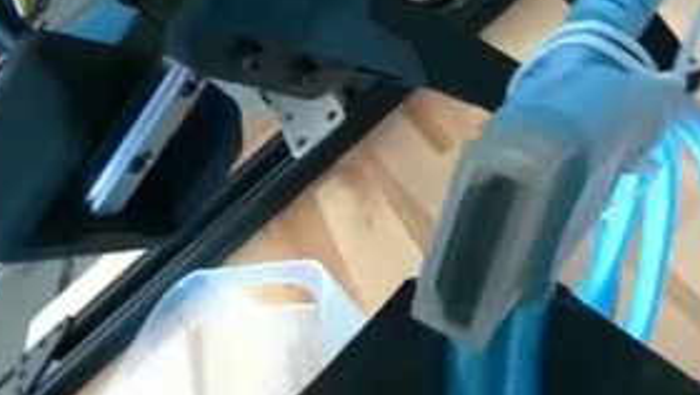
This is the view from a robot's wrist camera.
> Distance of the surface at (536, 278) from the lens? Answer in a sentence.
The camera is separated from the surface at (536, 278) by 7.6 cm.
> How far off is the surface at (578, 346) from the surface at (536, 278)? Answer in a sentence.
The Euclidean distance from the surface at (536, 278) to the surface at (578, 346) measures 1.4 cm.
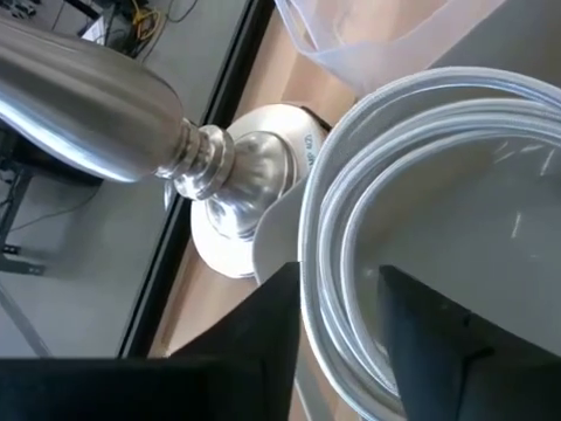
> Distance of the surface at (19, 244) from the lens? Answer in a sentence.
The camera is separated from the surface at (19, 244) by 300.9 cm.
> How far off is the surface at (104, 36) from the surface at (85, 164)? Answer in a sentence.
The Euclidean distance from the surface at (85, 164) to the surface at (104, 36) measures 327.8 cm.
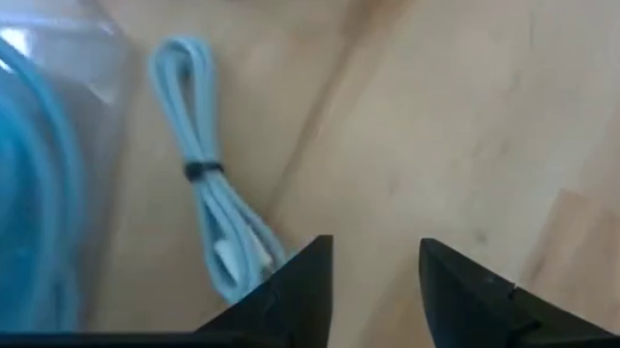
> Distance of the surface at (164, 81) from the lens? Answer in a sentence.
The camera is separated from the surface at (164, 81) by 15.8 cm.
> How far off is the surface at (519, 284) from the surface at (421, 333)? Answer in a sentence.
The Euclidean distance from the surface at (421, 333) to the surface at (519, 284) measures 4.2 cm.
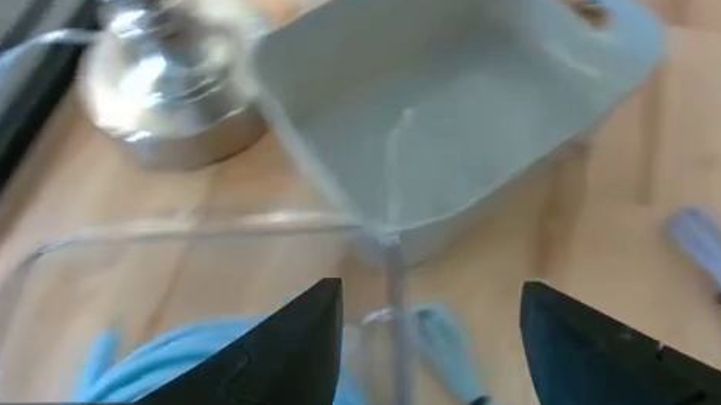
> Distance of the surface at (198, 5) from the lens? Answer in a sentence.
The camera is separated from the surface at (198, 5) by 34.9 cm.
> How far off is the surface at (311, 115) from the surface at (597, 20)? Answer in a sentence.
The Euclidean distance from the surface at (597, 20) to the surface at (311, 115) measures 22.0 cm.
